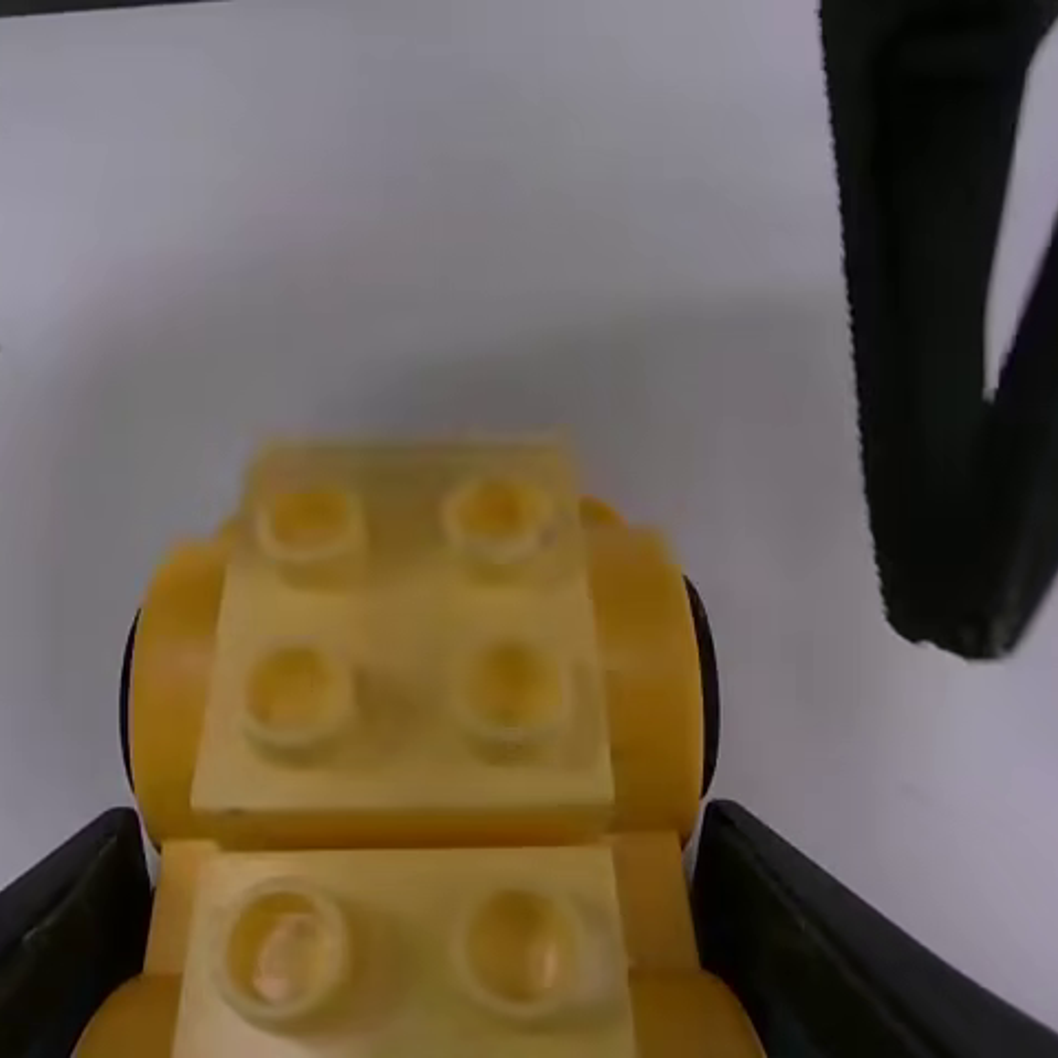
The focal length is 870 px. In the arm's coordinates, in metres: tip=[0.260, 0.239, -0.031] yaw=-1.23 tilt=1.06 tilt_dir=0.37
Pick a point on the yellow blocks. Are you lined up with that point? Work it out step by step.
Yellow blocks: pixel (400, 761)
Spot straight below the gripper: (425, 856)
Error right in the image ~ 0.000 m
Error up in the image ~ -0.002 m
Image right, in the arm's axes = (cos(yaw), sin(yaw)) = (cos(-1.23), sin(-1.23)) = (0.334, -0.942)
Image up, in the arm's axes = (-sin(yaw), cos(yaw)) = (0.942, 0.334)
Move = error right * image right + error up * image up = 0.000 * (0.334, -0.942) + (-0.002) * (0.942, 0.334) = (-0.002, -0.001) m
Goal = tip + move = (0.260, 0.239) + (-0.002, -0.001) = (0.258, 0.238) m
Length of the move = sqrt((-0.002)**2 + (-0.001)**2) = 0.002 m
Lined up (within 0.02 m)? 0.002 < 0.02, so yes
